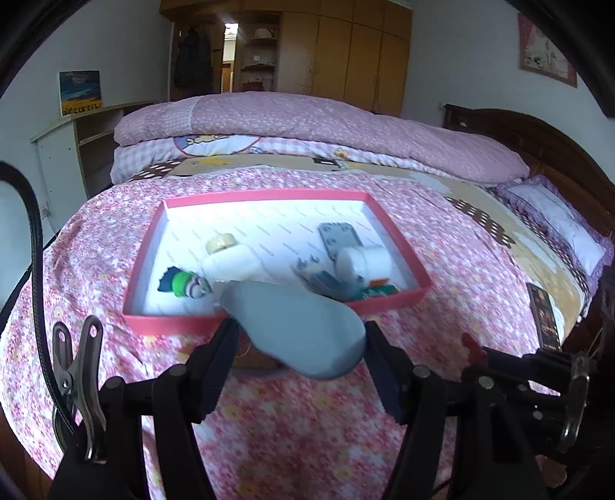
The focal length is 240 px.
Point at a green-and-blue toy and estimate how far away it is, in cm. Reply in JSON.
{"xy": [181, 283], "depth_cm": 18.6}
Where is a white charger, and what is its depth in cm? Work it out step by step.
Pixel: (231, 264)
Edge pixels: (200, 267), (261, 262)
Apparent size = √((261 − 200)² + (267 − 262)²) = 61 px
Physical size ≈ 5.7 cm
Distance = focal length × physical size ÷ apparent size = 240 × 5.7 ÷ 61 = 22.4 cm
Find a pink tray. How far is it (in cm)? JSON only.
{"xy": [408, 254], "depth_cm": 24.2}
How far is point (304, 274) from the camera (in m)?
0.224
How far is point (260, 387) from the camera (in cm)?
15.7
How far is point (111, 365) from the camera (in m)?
0.126
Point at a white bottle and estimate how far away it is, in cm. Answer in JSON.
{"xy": [365, 262], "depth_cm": 20.3}
